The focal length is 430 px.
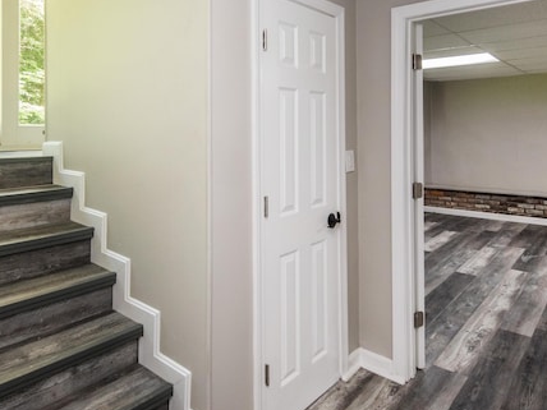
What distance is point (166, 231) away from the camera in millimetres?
1967

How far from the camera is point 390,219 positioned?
258 centimetres

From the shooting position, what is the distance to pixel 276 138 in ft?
6.73

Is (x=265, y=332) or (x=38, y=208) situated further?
(x=38, y=208)

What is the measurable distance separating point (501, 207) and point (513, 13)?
16.6 feet

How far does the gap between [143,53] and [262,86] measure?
62 cm

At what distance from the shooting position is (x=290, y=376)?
7.19 ft

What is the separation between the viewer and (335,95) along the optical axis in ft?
8.00

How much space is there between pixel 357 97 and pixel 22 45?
9.31 feet

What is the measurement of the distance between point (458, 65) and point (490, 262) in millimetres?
2595

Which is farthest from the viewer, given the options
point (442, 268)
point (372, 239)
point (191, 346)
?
point (442, 268)

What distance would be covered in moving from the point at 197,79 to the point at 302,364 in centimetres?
152

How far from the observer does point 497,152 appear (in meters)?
7.39

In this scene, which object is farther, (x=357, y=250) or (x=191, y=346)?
(x=357, y=250)

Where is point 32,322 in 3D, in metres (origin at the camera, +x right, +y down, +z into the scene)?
(-1.13, 0.55, 1.97)

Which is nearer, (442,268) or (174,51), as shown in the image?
(174,51)

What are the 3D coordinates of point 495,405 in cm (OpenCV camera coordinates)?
(121, 110, 241)

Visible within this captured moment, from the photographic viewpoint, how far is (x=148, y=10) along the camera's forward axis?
6.60 ft

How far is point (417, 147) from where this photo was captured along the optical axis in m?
2.58

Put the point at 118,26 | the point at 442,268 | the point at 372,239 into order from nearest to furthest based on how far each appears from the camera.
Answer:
the point at 118,26 → the point at 372,239 → the point at 442,268

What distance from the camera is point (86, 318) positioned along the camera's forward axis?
217 cm

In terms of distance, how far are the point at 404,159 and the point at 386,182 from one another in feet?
0.56

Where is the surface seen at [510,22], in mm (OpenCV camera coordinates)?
(1807, -1397, 3390)
